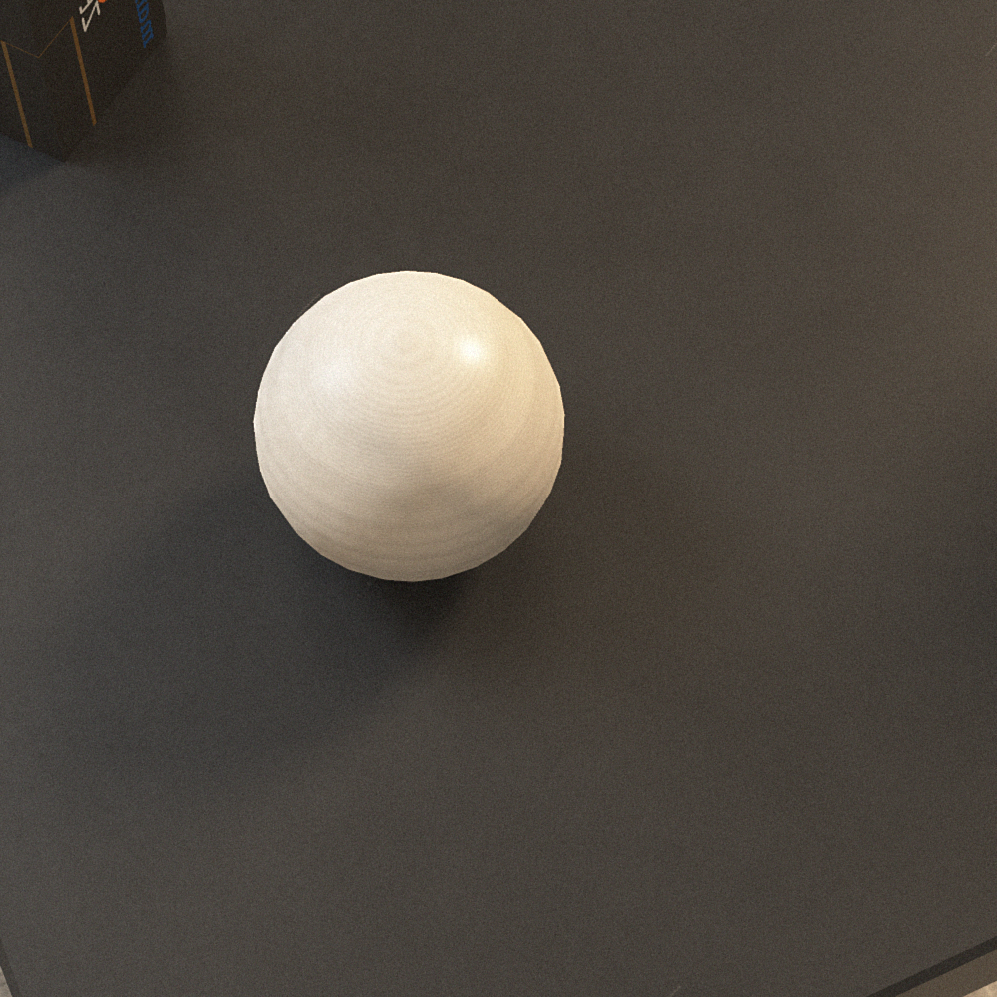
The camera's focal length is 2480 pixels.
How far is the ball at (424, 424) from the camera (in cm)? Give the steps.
Physical span ≈ 6.5 cm
Edges: (256, 445), (563, 407)
Span in the image = √((563 − 256)² + (445 − 407)²) = 309 px
Depth = focal length × physical span / span in the image = 2480 × 6.5 / 309 = 52.2 cm
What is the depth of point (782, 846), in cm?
52.1
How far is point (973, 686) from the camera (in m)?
0.539
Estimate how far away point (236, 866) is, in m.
0.519
